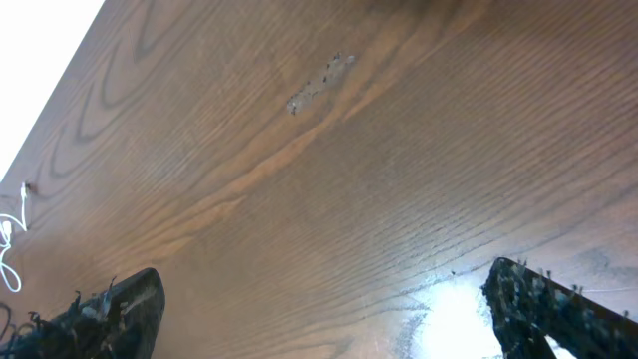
(1) Estimate, in the real 3D scene, the distance from pixel (303, 102) to pixel (411, 277).
(1) 0.398 m
(2) 0.190 m
Solution: (2)
(2) Along the viewing direction, how far away is pixel (47, 119)?
(1) 0.550 m
(2) 0.275 m
Solution: (1)
(3) With pixel (419, 189) as zero, what's the depth of pixel (199, 243)?
(1) 0.091 m
(2) 0.187 m
(3) 0.131 m
(4) 0.064 m
Solution: (3)
(4) Which is closer: pixel (411, 277), pixel (270, 285)?
(1) pixel (270, 285)
(2) pixel (411, 277)
Solution: (2)
(5) How far from the camera would you say pixel (303, 102) is?
(1) 0.316 m
(2) 0.174 m
Solution: (1)
(6) Estimate depth: pixel (397, 32).
(1) 0.268 m
(2) 0.029 m
(3) 0.128 m
(4) 0.061 m
Solution: (1)
(7) What's the distance between pixel (397, 32) and pixel (199, 243)?
(1) 0.653 m
(2) 0.324 m
(3) 0.160 m
Solution: (2)
(8) Give me the direct distance from pixel (270, 285) to pixel (419, 189).
(1) 0.413 m
(2) 0.877 m
(3) 0.195 m
Solution: (3)
